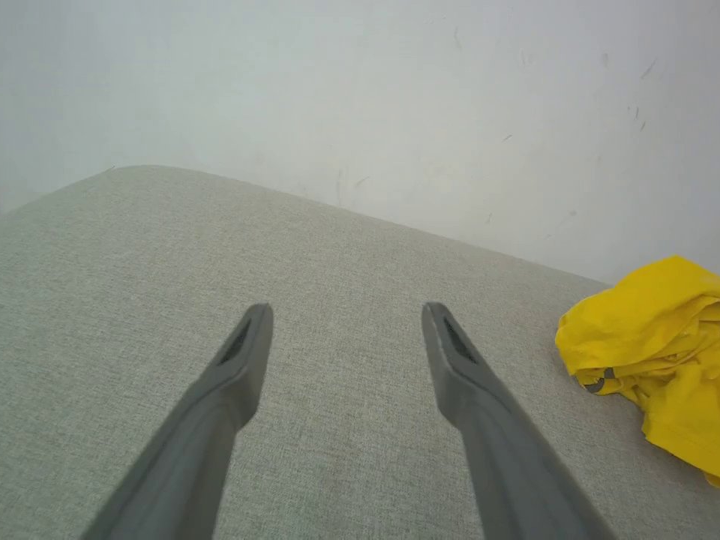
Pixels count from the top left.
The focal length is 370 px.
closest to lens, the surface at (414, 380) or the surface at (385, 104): the surface at (414, 380)
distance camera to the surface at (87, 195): 15.4 in
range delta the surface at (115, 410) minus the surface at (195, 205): -8.1 in
